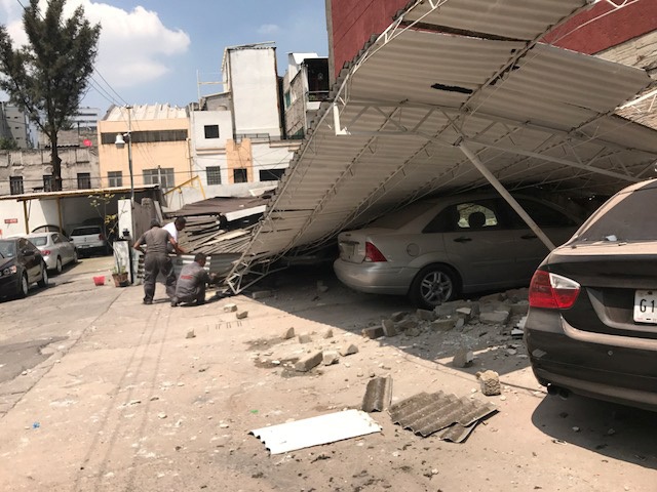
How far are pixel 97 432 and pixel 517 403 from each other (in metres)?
3.25

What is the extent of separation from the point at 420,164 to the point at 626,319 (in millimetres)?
3975

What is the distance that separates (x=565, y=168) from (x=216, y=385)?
5494 mm

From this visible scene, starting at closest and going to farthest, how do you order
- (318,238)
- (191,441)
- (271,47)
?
(191,441) < (318,238) < (271,47)

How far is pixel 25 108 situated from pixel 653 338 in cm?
4025

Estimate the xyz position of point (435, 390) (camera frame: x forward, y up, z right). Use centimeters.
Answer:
(436, -120, 89)

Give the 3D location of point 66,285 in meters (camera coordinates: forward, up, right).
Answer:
(14.85, -1.12, -7.44)

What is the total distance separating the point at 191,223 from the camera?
12.7 m

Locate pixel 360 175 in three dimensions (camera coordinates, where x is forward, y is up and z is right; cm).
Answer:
(661, 89, 41)

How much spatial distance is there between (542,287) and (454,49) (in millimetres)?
1924

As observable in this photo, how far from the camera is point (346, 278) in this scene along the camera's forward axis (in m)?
7.35

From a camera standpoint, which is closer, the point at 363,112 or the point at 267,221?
the point at 363,112

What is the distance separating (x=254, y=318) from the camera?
8.05m

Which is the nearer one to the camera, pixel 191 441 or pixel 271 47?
pixel 191 441

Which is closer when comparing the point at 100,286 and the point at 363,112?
the point at 363,112

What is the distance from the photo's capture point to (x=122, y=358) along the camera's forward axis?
630 cm

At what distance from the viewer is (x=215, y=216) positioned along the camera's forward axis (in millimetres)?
12891

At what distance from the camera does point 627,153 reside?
6.70 m

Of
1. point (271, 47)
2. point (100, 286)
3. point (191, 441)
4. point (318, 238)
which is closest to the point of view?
point (191, 441)

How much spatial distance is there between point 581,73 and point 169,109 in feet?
154

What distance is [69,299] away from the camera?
11.8 metres

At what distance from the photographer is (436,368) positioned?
4840mm

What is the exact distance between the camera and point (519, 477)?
295cm
